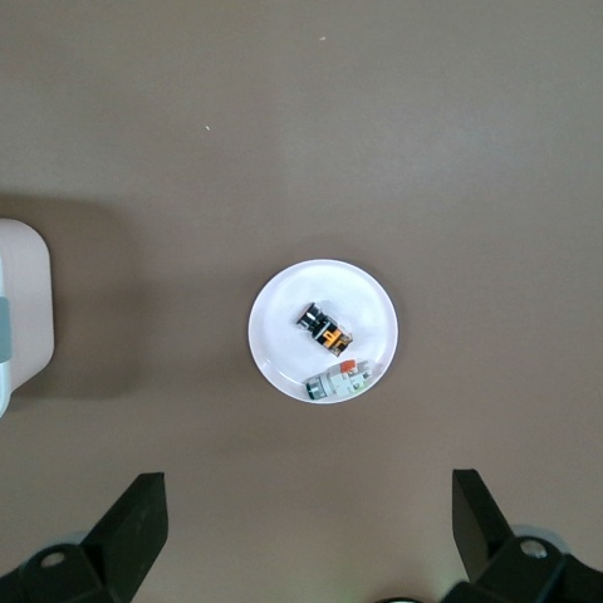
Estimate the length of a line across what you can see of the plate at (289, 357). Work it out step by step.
Real span ~ 18.4 cm
Edge pixels: (249, 331), (397, 331)
Span in the image = 397 - 249 = 148 px
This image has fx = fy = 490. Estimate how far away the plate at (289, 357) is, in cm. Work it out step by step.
Depth = focal length * real span / span in the image = 490 * 18.4 / 148 = 60.9 cm
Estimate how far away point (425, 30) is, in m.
0.549
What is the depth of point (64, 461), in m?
0.649
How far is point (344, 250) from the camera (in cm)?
59.9
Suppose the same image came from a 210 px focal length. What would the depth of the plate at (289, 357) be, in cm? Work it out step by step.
Depth = focal length * real span / span in the image = 210 * 18.4 / 148 = 26.1 cm
